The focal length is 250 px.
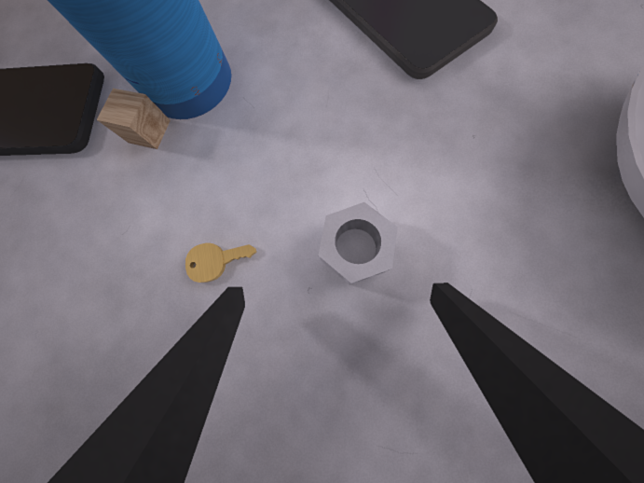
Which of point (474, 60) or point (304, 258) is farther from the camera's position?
point (474, 60)

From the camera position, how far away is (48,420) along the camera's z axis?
141 millimetres

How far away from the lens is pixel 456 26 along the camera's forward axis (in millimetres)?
170

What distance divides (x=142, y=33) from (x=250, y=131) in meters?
0.070

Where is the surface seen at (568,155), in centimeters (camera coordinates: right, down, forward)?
(15.0, -5.3, 15.5)

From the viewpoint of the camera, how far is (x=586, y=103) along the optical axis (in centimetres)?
16.1

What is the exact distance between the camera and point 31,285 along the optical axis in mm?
159

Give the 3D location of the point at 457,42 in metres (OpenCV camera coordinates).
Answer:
(0.090, -0.134, 0.168)

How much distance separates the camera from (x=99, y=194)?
0.171 metres

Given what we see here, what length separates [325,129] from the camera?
0.557ft

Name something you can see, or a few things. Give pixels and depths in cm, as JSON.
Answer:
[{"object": "key", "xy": [212, 260], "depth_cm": 15.1}, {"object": "nut", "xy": [363, 223], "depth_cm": 13.9}, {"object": "cube", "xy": [134, 118], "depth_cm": 15.3}, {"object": "phone", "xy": [417, 22], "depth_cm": 17.3}]

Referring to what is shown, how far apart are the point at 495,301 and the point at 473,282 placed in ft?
0.048

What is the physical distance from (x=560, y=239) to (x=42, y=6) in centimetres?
44.6

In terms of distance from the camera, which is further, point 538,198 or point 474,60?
point 474,60

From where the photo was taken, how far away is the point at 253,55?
0.614 ft

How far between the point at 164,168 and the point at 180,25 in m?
0.084

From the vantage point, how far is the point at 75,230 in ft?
0.544
